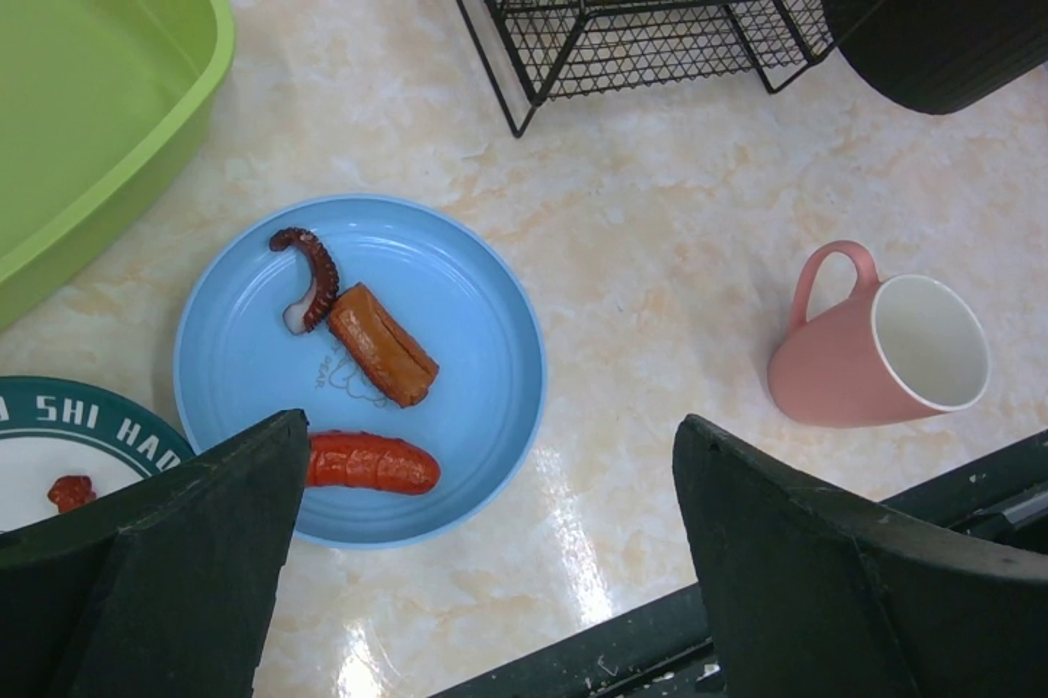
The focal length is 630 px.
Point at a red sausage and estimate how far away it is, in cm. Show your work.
Pixel: (360, 458)
Edge pixels: (371, 488), (376, 435)
Apparent span = √((376 - 371)² + (488 - 435)²) = 53 px
True span ≈ 2.7 cm
Depth = focal length × true span / apparent span = 630 × 2.7 / 53 = 32.1 cm
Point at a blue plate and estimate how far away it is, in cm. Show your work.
Pixel: (253, 371)
Edge pixels: (224, 248), (506, 485)
Apparent span = √((506 - 224)² + (485 - 248)²) = 368 px
True span ≈ 20.0 cm
Depth = focal length × true span / apparent span = 630 × 20.0 / 368 = 34.2 cm
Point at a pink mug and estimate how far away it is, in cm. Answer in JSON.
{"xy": [884, 362], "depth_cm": 33.6}
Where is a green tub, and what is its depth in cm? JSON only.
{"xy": [35, 102], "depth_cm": 35.7}
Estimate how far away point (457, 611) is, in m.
0.340
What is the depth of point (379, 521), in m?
0.330
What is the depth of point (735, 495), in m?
0.111
